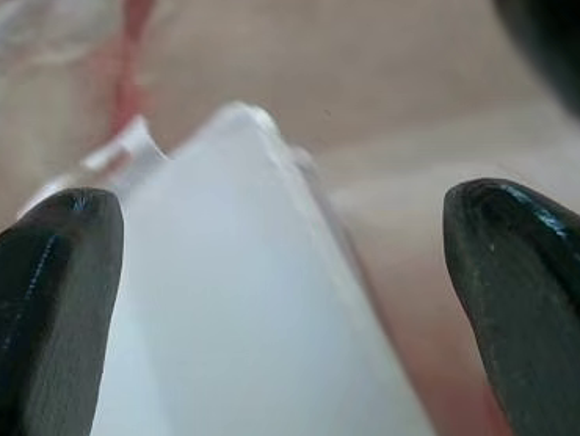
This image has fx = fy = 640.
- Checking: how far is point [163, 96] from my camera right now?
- 8.7 inches
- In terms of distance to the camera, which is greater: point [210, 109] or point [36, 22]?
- point [36, 22]
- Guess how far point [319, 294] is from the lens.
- 6.2 inches
